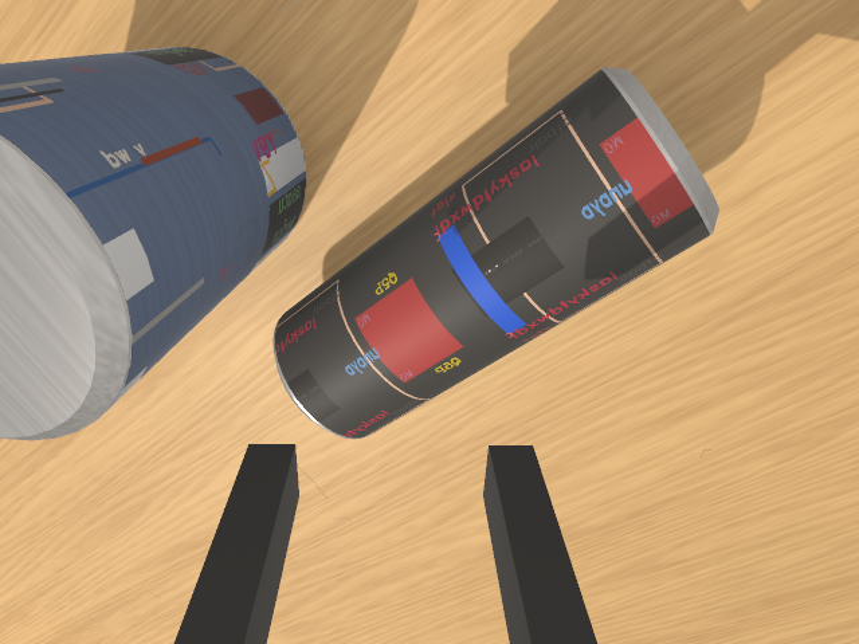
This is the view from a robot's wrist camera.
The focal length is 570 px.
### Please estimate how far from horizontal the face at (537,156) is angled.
54°

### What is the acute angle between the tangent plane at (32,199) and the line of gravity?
45°

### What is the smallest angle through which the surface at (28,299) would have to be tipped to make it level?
0°

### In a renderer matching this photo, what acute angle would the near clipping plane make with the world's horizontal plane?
30°

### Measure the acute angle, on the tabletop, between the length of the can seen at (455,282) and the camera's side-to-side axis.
39°

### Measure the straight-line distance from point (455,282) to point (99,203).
84 millimeters

